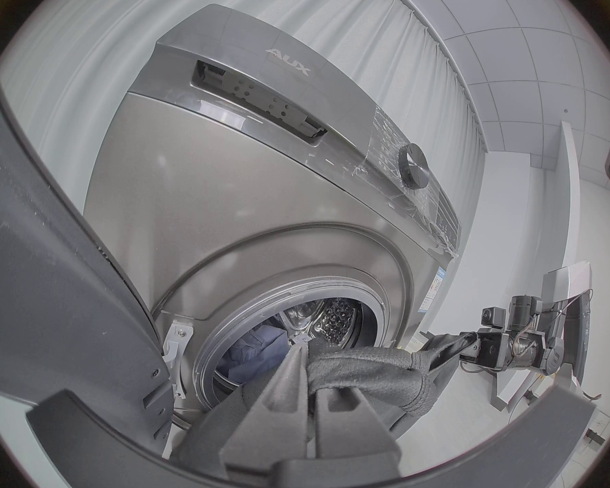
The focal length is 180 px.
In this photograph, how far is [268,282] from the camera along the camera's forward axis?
178mm

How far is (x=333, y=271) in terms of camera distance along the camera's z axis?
21.1 centimetres

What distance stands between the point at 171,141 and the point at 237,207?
0.239ft

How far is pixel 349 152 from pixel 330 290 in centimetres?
15.1

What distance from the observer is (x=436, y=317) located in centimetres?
190.2

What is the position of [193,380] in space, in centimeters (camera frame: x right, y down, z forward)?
(-13.6, 16.4, 16.0)

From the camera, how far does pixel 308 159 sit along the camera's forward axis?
14.7 centimetres

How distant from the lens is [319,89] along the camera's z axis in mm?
129

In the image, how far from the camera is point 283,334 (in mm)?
485

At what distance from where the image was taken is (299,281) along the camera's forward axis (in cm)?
19.0

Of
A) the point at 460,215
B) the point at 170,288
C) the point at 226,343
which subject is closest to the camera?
the point at 170,288

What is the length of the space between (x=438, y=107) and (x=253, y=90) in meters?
1.677

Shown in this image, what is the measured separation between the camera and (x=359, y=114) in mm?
154

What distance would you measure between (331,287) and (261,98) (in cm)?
20.1

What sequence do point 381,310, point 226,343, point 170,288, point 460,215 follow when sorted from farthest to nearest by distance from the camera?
point 460,215 > point 381,310 > point 226,343 > point 170,288

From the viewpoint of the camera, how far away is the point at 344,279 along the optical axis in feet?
0.711

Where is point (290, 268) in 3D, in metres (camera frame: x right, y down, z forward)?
(-0.015, 0.025, 0.185)

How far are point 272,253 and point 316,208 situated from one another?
0.060 meters

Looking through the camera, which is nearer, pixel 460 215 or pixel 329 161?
pixel 329 161

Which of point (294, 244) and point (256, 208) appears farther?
point (294, 244)

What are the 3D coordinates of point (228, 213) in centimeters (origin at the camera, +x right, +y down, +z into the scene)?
(-6.0, -2.4, 13.3)

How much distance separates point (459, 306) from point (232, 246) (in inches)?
104.23

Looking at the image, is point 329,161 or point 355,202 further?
point 355,202
